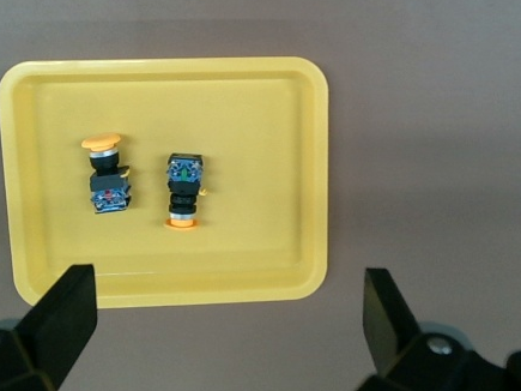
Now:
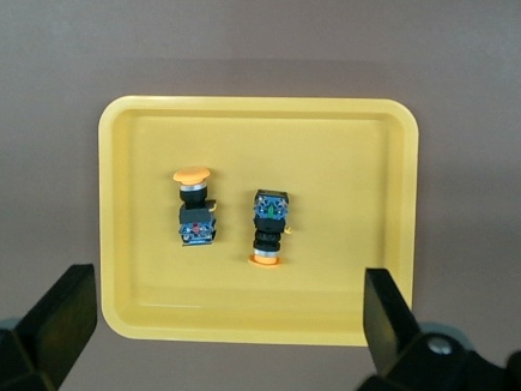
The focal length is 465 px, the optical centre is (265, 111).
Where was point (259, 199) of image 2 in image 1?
[172, 163]
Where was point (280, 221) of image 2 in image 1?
[194, 183]
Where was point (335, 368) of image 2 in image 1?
[257, 324]
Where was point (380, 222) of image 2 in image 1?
[295, 180]
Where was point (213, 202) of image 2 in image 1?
[126, 168]
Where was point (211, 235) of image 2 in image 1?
[125, 201]
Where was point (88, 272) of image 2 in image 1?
on the gripper
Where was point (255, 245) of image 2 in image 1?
[171, 209]
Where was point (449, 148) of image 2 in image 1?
[360, 104]
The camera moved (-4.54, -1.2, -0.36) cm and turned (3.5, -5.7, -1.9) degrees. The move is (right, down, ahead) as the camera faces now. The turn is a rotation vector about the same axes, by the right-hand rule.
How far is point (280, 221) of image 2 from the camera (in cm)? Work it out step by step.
In image 1: (194, 183)
Lens distortion: small
With the camera's turn undone = (194, 183) rotated by (-3.5, 5.7, 1.9) degrees = (237, 210)
Parallax in x = 237 - 280 = -43 px
Pixels from centre = 237 - 265 = -28 px
Depth = (focal length * move right - pixels from centre * move ahead) / parallax = (465 * (-4.54) - (-28) * (-0.36)) / (-43) = (-2111.1 - 10.08) / (-43) = -2121.18 / (-43) = 49.3 cm
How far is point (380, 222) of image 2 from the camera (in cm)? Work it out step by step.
In image 1: (295, 180)
Lens distortion: small
With the camera's turn undone = (295, 180) rotated by (-3.5, 5.7, 1.9) degrees = (340, 212)
Parallax in x = 340 - 380 = -40 px
Pixels from centre = 340 - 265 = 75 px
Depth = (focal length * move right - pixels from centre * move ahead) / parallax = (465 * (-4.54) - 75 * (-0.36)) / (-40) = (-2111.1 - (-27)) / (-40) = -2084.1 / (-40) = 52.1 cm
